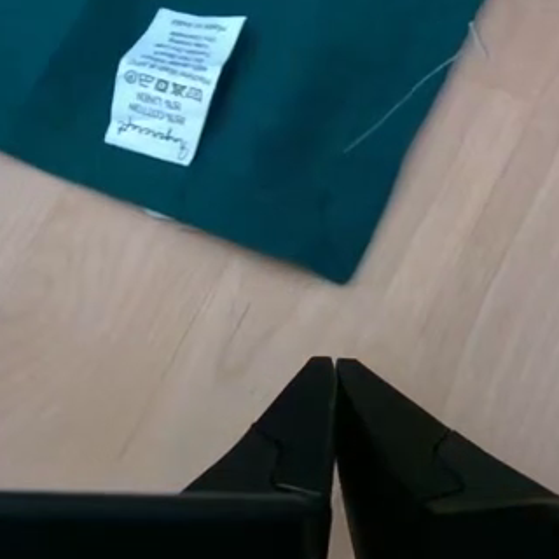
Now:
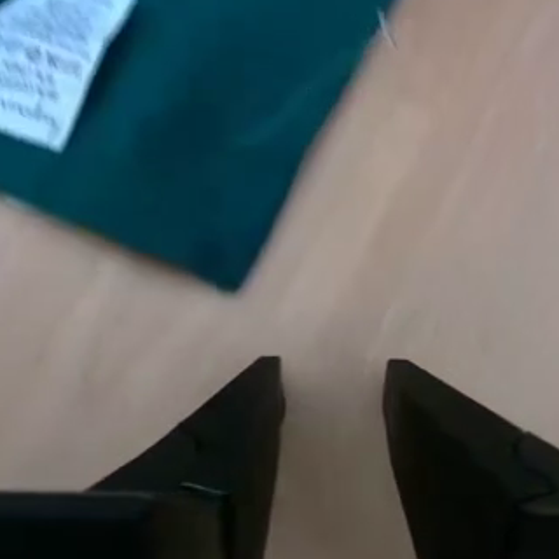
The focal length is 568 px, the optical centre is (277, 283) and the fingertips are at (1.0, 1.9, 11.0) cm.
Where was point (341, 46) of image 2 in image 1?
[434, 54]
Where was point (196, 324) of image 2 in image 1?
[312, 315]
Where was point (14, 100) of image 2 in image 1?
[149, 126]
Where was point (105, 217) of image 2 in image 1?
[229, 222]
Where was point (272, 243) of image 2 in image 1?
[378, 237]
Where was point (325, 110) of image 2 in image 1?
[421, 116]
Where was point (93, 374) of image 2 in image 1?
[224, 364]
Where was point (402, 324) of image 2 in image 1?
[498, 311]
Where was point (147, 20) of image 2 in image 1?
[258, 39]
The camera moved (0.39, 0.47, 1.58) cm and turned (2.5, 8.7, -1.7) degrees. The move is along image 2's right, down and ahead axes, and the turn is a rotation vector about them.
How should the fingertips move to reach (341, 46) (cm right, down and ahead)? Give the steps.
Match in image 1: (434, 54)
Lens distortion: small
With the camera's turn undone = (434, 54) rotated by (-2.5, -8.7, 1.7) degrees = (348, 92)
Shift in y = 92 - 46 = 46 px
Pixels from centre = 92 - 283 = -191 px
Depth = (focal length * move down - pixels from centre * move ahead) / shift = (568 * 0.47 - (-191) * 1.58) / 46 = (266.96 - (-301.78)) / 46 = 568.74 / 46 = 12.4 cm
Right of the camera = (x - centre x) * depth / focal length = (341 - 277) * 12.4 / 568 = 1.4 cm
Down from the camera = (y - centre y) * depth / focal length = (46 - 283) * 12.4 / 568 = -5.2 cm
From the fingertips = (right, down, depth) - fingertips = (1.4, -5.2, 12.4) - (1.0, 1.9, 11.0) = (0.4, -7.1, 1.4) cm
Between the fingers? no
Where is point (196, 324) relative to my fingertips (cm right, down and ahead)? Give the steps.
Match in image 1: (312, 315)
Lens distortion: small
With the camera's turn undone = (312, 315) rotated by (-2.5, -8.7, 1.7) degrees = (224, 340)
Shift in x = 224 - 196 = 28 px
Pixels from centre = 224 - 277 = -53 px
Depth = (focal length * move right - pixels from centre * move ahead) / shift = (568 * 0.39 - (-53) * 1.58) / 28 = (221.52 - (-83.74)) / 28 = 305.26 / 28 = 10.9 cm
Right of the camera = (x - centre x) * depth / focal length = (196 - 277) * 10.9 / 568 = -1.6 cm
Down from the camera = (y - centre y) * depth / focal length = (324 - 283) * 10.9 / 568 = 0.8 cm
From the fingertips = (right, down, depth) - fingertips = (-1.6, 0.8, 10.9) - (1.0, 1.9, 11.0) = (-2.6, -1.1, -0.1) cm
Between the fingers? maybe
